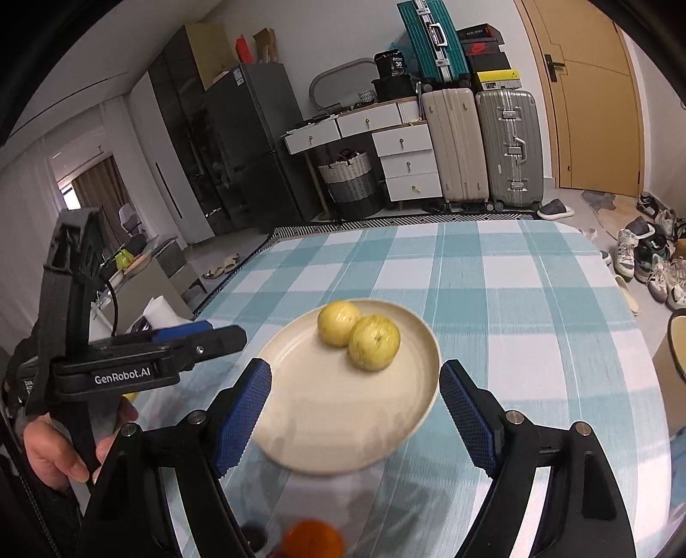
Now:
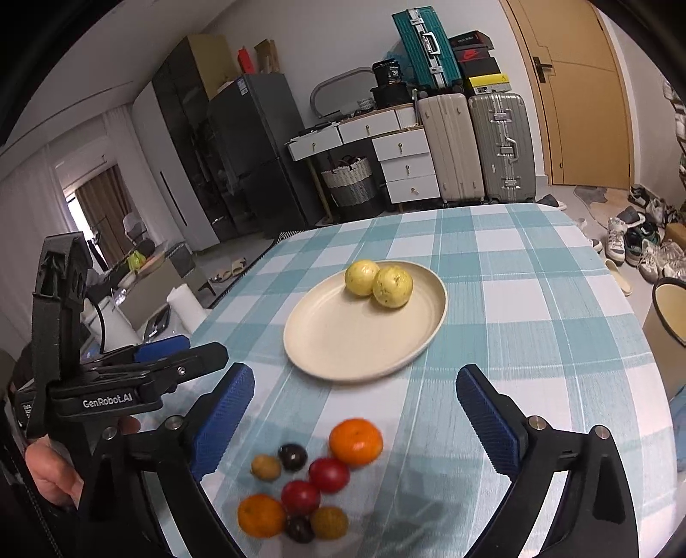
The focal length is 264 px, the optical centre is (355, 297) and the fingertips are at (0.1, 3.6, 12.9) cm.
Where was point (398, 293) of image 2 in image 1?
[378, 356]
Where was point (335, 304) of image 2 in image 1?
[306, 350]
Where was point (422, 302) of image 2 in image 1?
[411, 363]
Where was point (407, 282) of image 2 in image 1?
[391, 341]
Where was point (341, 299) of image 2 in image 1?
[314, 345]
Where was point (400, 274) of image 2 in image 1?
[383, 330]
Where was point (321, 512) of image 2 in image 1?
out of view
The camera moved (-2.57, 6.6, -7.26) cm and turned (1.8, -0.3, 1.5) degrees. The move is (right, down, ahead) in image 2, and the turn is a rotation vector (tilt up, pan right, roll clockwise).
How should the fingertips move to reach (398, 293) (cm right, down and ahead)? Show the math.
In image 1: (378, 356)
Lens distortion: small
Without the rotation = (378, 356) rotated by (-1.8, 0.3, -1.5) degrees = (381, 364)
Disparity in y = 364 − 293 = 71 px
Pixels from centre = 364 − 297 = 67 px
Depth = (focal length × move down − pixels from centre × move ahead) ÷ disparity = (264 × 6.6 − 67 × (-7.26)) ÷ 71 = (1742.4 − (-486.42)) ÷ 71 = 2228.82 ÷ 71 = 31.4 cm
Right of the camera = (x − centre x) × depth ÷ focal length = (398 − 355) × 31.4 ÷ 264 = 5.1 cm
Down from the camera = (y − centre y) × depth ÷ focal length = (293 − 297) × 31.4 ÷ 264 = -0.5 cm
Offset = (right, down, depth) − fingertips = (5.1, -0.5, 31.4) − (0.1, 3.6, 12.9) = (5.0, -4.1, 18.5) cm
Would the fingertips close on that exact spot? no
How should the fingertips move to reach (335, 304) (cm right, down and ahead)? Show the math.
In image 1: (306, 350)
Lens distortion: small
Without the rotation = (306, 350) rotated by (-1.8, 0.3, -1.5) degrees = (309, 360)
Disparity in y = 360 − 304 = 56 px
Pixels from centre = 360 − 297 = 63 px
Depth = (focal length × move down − pixels from centre × move ahead) ÷ disparity = (264 × 6.6 − 63 × (-7.26)) ÷ 56 = (1742.4 − (-457.38)) ÷ 56 = 2199.78 ÷ 56 = 39.3 cm
Right of the camera = (x − centre x) × depth ÷ focal length = (335 − 355) × 39.3 ÷ 264 = -3.0 cm
Down from the camera = (y − centre y) × depth ÷ focal length = (304 − 297) × 39.3 ÷ 264 = 1.0 cm
Offset = (right, down, depth) − fingertips = (-3.0, 1.0, 39.3) − (0.1, 3.6, 12.9) = (-3.1, -2.6, 26.4) cm
Would the fingertips close on that exact spot? no
